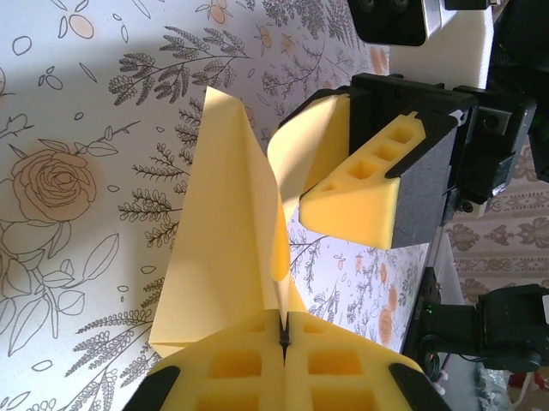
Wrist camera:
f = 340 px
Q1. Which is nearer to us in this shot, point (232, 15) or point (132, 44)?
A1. point (132, 44)

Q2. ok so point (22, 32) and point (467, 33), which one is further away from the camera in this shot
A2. point (467, 33)

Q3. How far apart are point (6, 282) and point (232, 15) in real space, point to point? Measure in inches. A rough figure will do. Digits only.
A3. 7

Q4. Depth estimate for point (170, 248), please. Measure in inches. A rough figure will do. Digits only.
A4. 6

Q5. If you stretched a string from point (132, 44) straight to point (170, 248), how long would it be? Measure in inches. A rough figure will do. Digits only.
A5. 4

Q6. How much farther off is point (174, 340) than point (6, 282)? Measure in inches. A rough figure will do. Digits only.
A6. 1

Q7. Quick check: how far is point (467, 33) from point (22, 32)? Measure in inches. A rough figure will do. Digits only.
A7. 7

